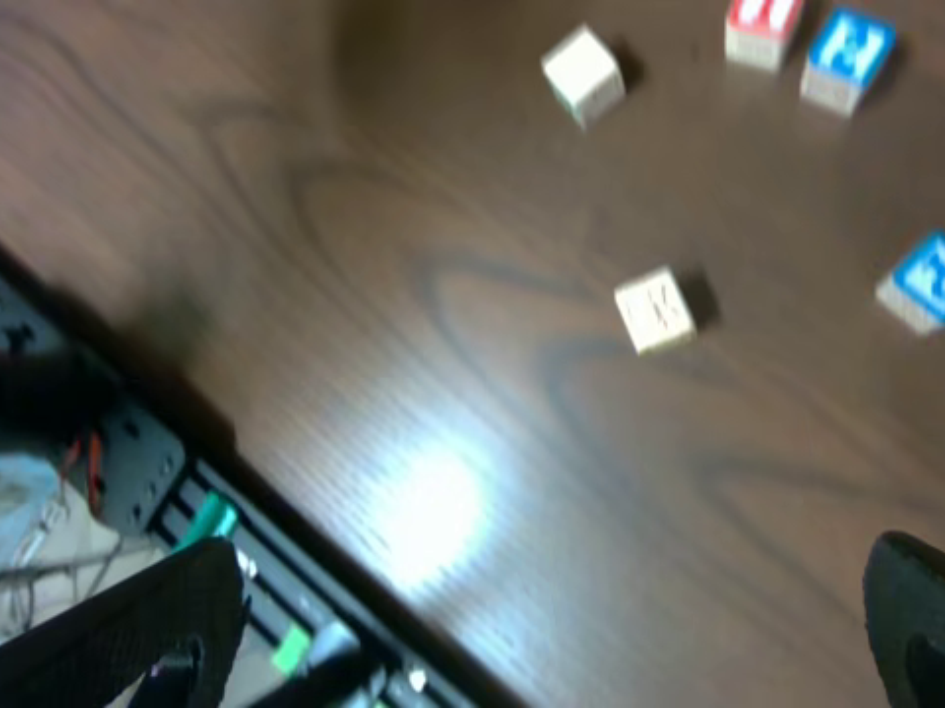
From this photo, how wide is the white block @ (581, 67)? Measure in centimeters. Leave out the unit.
3.5
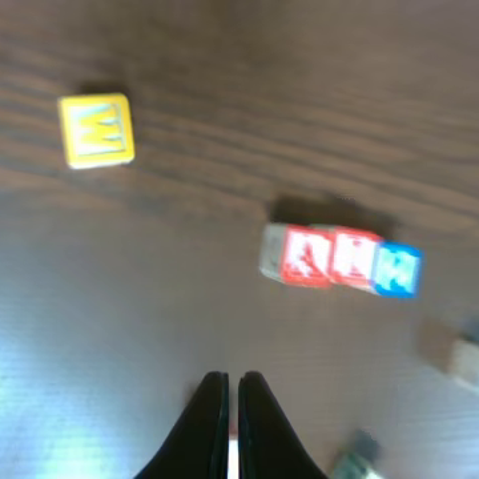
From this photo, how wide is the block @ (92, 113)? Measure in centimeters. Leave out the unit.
3.1
